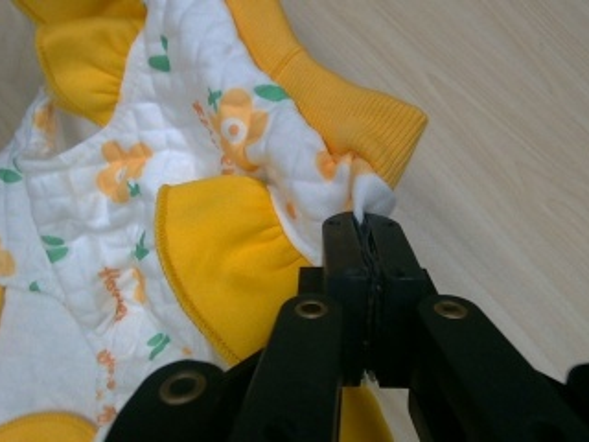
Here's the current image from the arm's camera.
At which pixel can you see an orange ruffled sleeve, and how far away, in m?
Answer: (218, 249), 0.10 m
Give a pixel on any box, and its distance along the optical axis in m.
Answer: I can't find the box in this picture.
